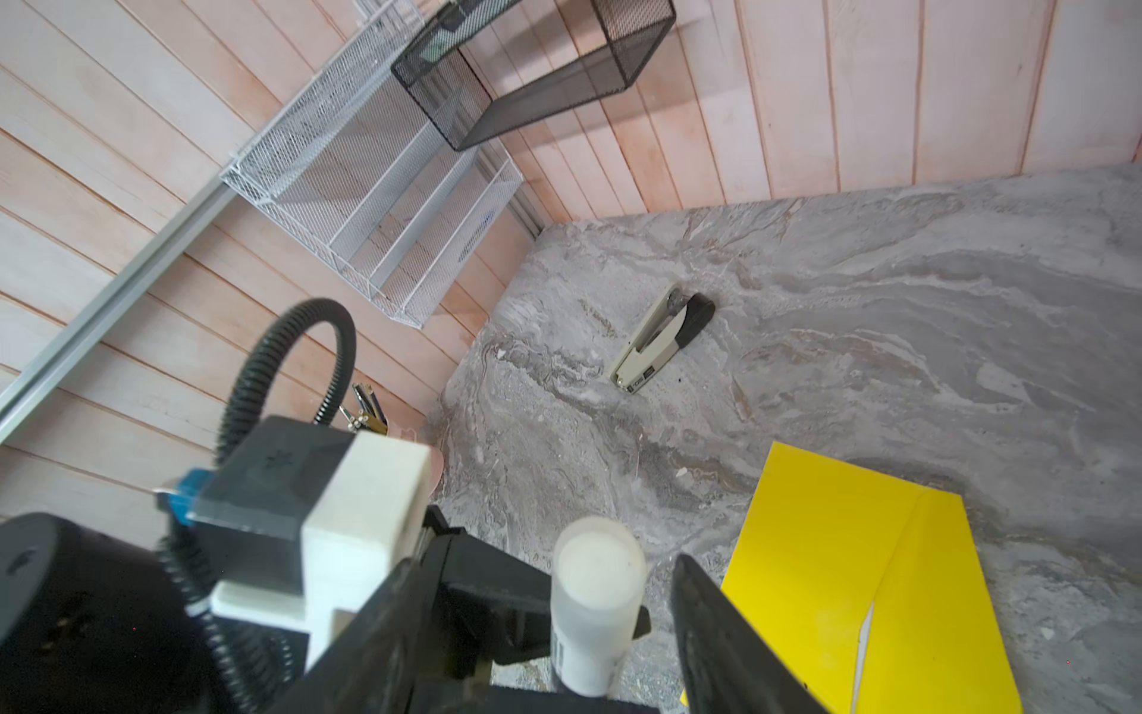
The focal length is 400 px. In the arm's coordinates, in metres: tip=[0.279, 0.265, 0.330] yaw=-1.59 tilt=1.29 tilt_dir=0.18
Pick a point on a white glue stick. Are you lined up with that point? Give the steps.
White glue stick: at (592, 600)
Spot straight below the gripper: (576, 594)
Error right in the picture ≈ 0.004 m
Error up in the picture ≈ -0.001 m
Picture right, in the arm's axes = (cos(yaw), sin(yaw)) = (cos(-1.59), sin(-1.59)) = (-0.019, -1.000)
Picture up, in the arm's axes = (-sin(yaw), cos(yaw)) = (1.000, -0.019)
Move = error right · picture right + error up · picture up = 0.004 · (-0.019, -1.000) + (-0.001) · (1.000, -0.019) = (-0.001, -0.004) m
Goal = tip + move = (0.279, 0.265) + (-0.001, -0.004) = (0.278, 0.261) m
Distance to move = √((-0.001)² + (-0.004)²) = 0.004 m
Lined up (within 0.02 m)? 0.004 < 0.02, so yes
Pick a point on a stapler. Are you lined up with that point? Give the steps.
Stapler: at (661, 340)
Spot straight below the gripper: (576, 594)
Error right in the picture ≈ -0.014 m, ignoring height (the point only appears right of the landing spot because of the viewpoint)
Error up in the picture ≈ 0.316 m
Picture right, in the arm's axes = (cos(yaw), sin(yaw)) = (cos(-1.59), sin(-1.59)) = (-0.019, -1.000)
Picture up, in the arm's axes = (-sin(yaw), cos(yaw)) = (1.000, -0.019)
Move = error right · picture right + error up · picture up = -0.014 · (-0.019, -1.000) + 0.316 · (1.000, -0.019) = (0.316, 0.008) m
Goal = tip + move = (0.279, 0.265) + (0.316, 0.008) = (0.595, 0.273) m
Distance to move = √(0.316² + 0.008²) = 0.316 m
Lined up (within 0.02 m)? 0.316 ≥ 0.02, so no
